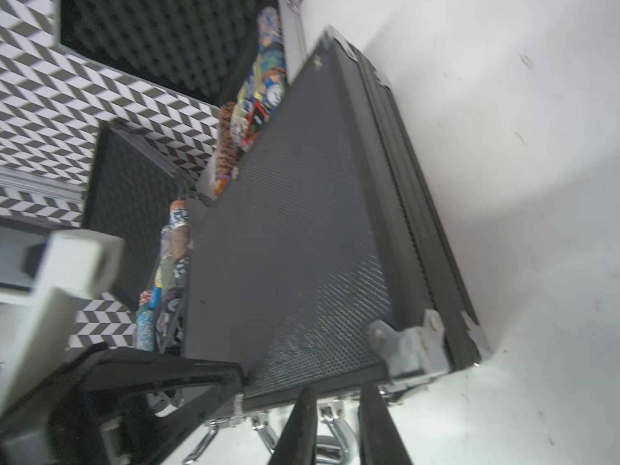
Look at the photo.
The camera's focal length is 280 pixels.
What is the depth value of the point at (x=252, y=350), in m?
0.183 m.
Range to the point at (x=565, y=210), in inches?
4.6 in.
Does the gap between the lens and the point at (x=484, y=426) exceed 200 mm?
No.
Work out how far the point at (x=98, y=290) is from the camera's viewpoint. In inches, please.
5.8 in.
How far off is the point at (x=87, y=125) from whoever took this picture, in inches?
21.1 in.
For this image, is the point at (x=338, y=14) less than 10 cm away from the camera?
No.
